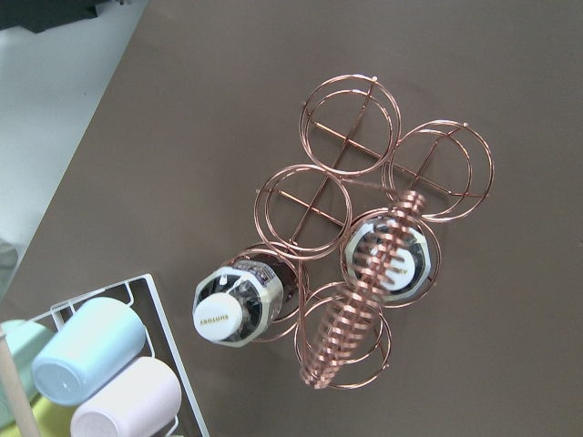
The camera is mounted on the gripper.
Depth-wise, how much farther is pixel (218, 138) than pixel (397, 205)? Roughly is fine.
About 0.19 metres.
Tell me the distance from the viewpoint to pixel (482, 310). Roughly is fine.
It's roughly 0.48 metres from the lens.
please estimate depth for pixel (116, 411)
Roughly is fine.
It's 0.36 metres away.
Not the pixel distance, the real one: how far is pixel (466, 305) from pixel (482, 310)? Roughly is fine.
About 0.02 metres, straight-line.
Estimate how far from the lens pixel (466, 305) is. Roughly is fine.
Maybe 0.48 metres.
Looking at this photo, what's the depth of pixel (485, 282)? Roughly is fine.
Pixel (485, 282) sits about 0.47 metres away.
How far do you reckon pixel (397, 205) is from pixel (218, 138)? Roughly is fine.
Roughly 0.26 metres.
